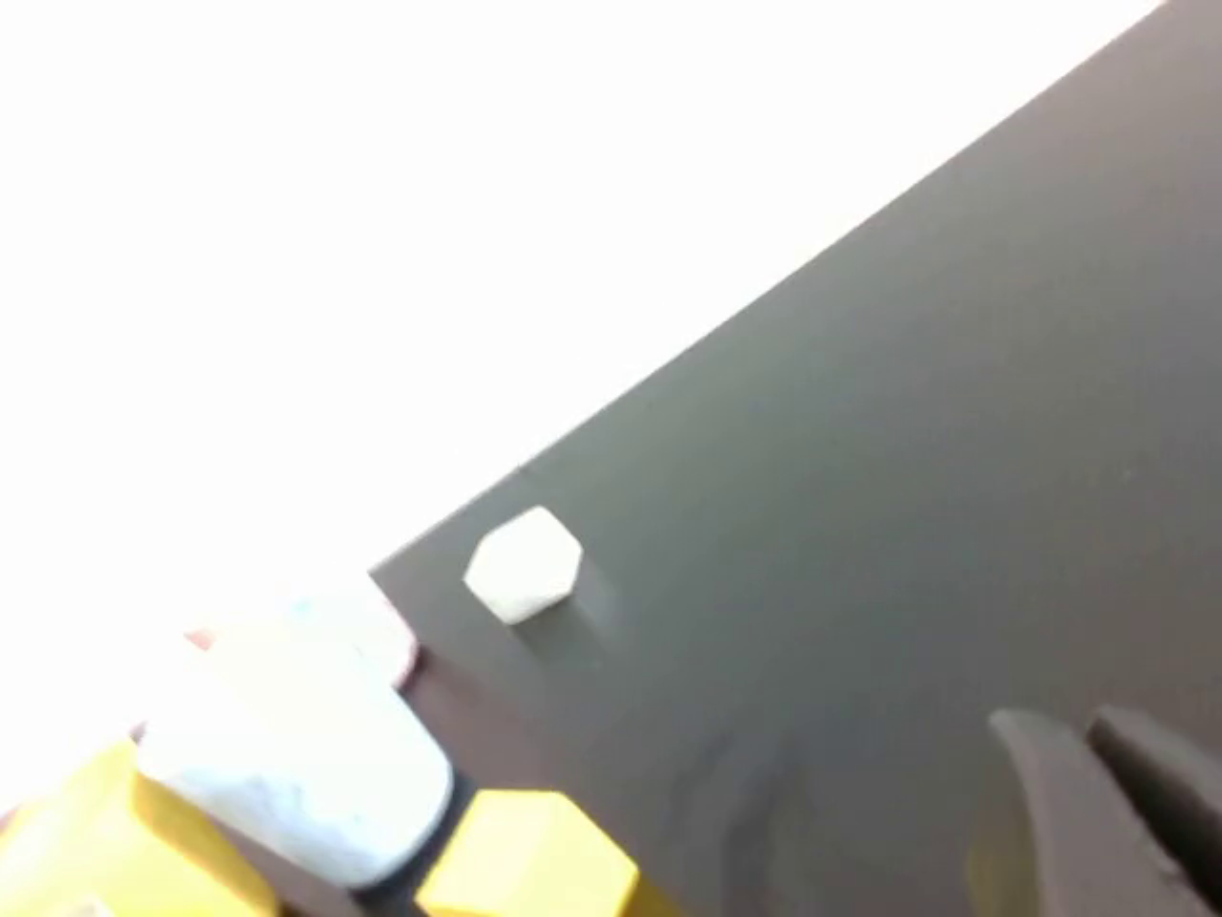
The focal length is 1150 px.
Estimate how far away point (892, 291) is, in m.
0.426
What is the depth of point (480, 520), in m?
0.548
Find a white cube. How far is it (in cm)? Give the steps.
Pixel: (524, 564)
Endpoints: (486, 605), (563, 528)
Size in pixels = sqrt((563 - 486)^2 + (605 - 528)^2) = 109 px
True size ≈ 4.2 cm
Distance = focal length * true size / size in pixels = 1150 * 4.2 / 109 = 44.3 cm
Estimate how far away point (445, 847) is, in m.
0.353
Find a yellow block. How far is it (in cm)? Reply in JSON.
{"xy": [524, 854], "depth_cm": 26.9}
